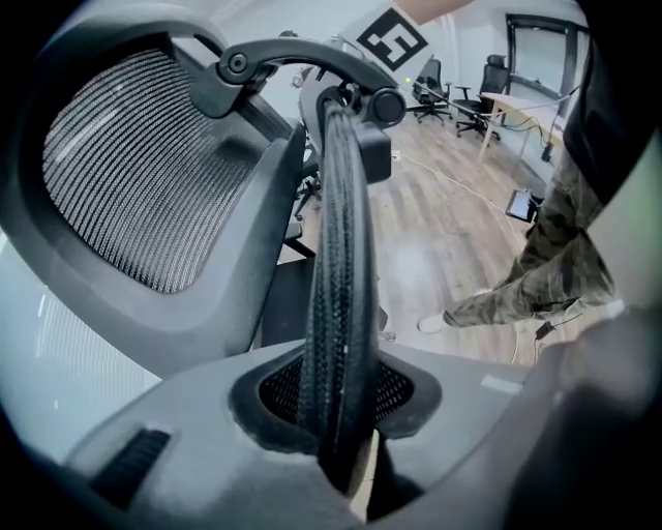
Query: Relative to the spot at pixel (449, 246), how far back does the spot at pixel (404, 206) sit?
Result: 0.9 ft
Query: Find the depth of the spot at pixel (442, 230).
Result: 3.5 ft
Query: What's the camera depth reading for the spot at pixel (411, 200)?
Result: 4.2 ft
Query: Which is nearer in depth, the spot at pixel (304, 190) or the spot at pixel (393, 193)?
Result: The spot at pixel (393, 193)
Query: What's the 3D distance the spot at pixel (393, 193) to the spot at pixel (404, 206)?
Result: 0.7 ft
